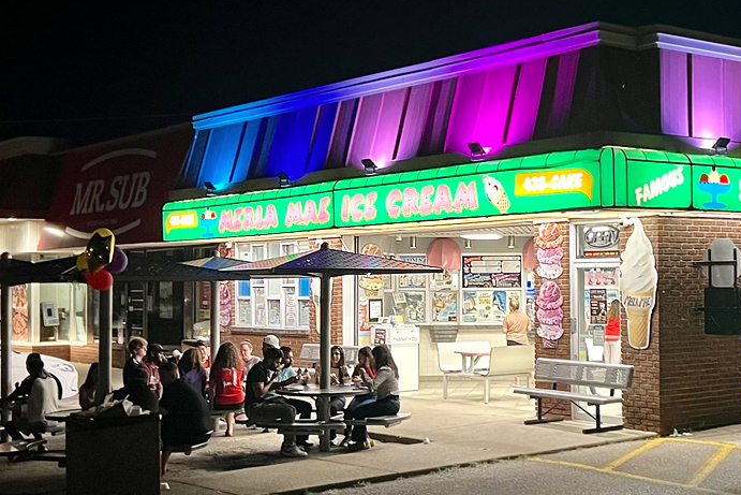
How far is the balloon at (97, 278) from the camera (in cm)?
1127.3
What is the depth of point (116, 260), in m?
11.836
